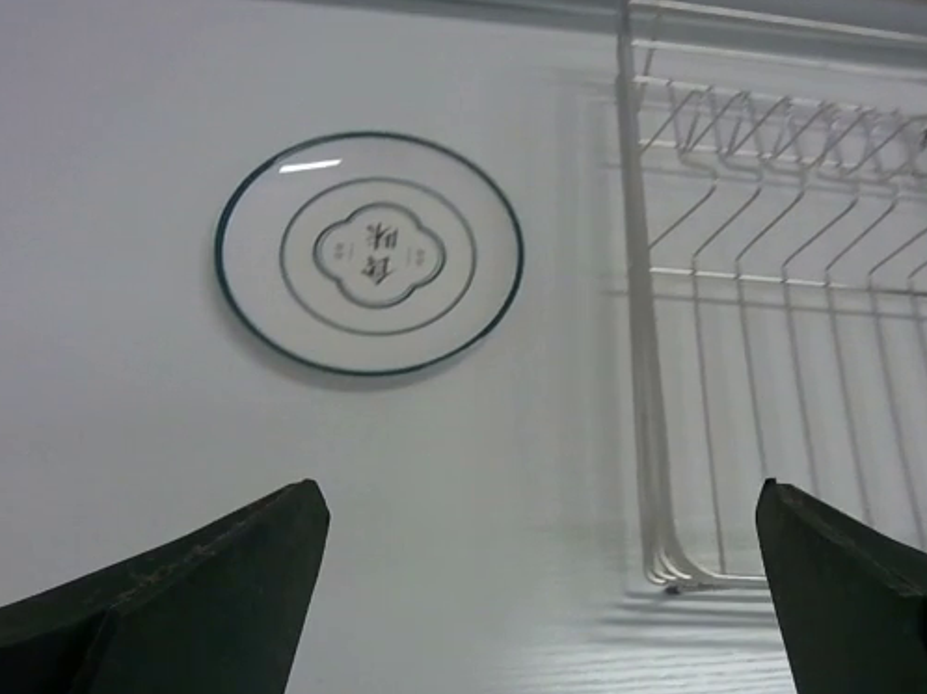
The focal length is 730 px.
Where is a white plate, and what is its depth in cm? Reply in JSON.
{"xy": [371, 250], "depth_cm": 45.0}
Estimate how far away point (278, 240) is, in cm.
44.3
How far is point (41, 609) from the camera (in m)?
0.085
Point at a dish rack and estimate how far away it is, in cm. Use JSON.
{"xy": [868, 209], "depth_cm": 54.1}
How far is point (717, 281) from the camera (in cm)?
48.8
